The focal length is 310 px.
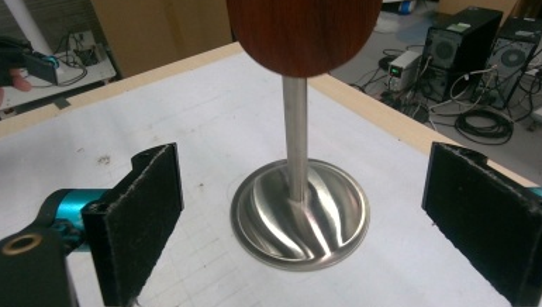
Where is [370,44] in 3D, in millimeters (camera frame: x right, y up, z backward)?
(724, 791, -2197)

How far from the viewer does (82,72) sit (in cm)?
194.4

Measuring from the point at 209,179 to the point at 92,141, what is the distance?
21.5 cm

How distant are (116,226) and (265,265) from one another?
24.0 cm

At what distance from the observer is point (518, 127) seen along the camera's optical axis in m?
1.395

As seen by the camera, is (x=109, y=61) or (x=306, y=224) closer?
(x=306, y=224)

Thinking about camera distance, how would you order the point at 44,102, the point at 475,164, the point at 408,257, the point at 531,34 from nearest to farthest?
the point at 475,164
the point at 408,257
the point at 531,34
the point at 44,102

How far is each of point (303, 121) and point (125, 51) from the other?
6.087 ft

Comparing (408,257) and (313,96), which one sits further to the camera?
(313,96)

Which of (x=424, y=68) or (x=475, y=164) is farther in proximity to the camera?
(x=424, y=68)

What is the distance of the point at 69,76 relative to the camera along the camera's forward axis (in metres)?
1.912

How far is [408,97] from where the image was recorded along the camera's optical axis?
1569 millimetres

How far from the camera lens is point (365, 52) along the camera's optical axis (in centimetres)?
210.1

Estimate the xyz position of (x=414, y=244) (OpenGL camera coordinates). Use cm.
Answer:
(13.5, -8.5, -28.9)

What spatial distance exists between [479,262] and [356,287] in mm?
207

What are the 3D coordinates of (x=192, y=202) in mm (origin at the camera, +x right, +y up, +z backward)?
(-90, -55, -350)

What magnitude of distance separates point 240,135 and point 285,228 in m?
0.173

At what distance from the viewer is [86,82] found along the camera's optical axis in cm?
185.1

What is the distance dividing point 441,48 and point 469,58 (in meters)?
0.160

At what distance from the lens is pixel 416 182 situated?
0.346m

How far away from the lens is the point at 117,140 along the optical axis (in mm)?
452

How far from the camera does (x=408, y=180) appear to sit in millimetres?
348

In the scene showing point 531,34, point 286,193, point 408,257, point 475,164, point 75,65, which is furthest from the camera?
point 75,65
